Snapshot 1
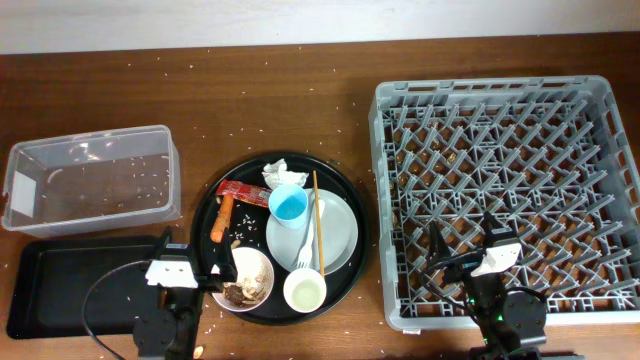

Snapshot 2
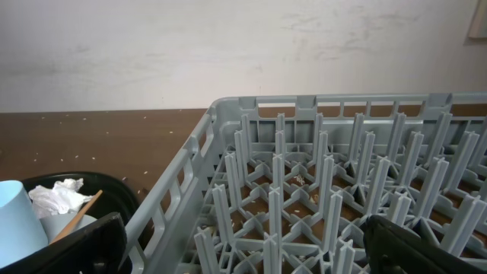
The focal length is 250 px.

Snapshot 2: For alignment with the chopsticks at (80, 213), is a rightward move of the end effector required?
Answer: No.
